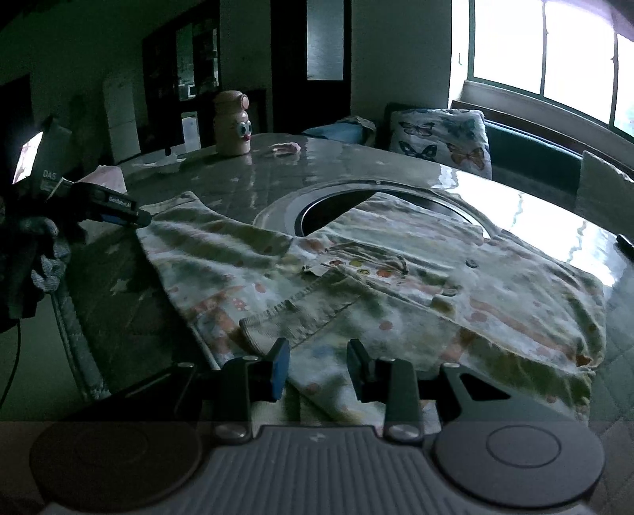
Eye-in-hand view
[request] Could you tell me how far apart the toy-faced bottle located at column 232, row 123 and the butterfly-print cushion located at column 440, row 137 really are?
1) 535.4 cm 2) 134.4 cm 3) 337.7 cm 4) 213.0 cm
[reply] 2
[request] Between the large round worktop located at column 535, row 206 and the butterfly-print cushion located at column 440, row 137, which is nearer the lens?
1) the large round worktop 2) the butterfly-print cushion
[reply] 1
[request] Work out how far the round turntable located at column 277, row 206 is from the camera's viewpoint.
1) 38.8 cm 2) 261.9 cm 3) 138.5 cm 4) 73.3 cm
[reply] 1
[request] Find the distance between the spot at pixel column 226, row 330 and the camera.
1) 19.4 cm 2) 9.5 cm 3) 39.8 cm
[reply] 1
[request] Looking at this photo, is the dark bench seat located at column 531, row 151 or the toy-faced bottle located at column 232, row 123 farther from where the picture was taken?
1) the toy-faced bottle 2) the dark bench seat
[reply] 2
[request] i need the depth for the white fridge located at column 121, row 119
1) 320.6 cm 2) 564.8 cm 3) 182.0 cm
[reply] 1
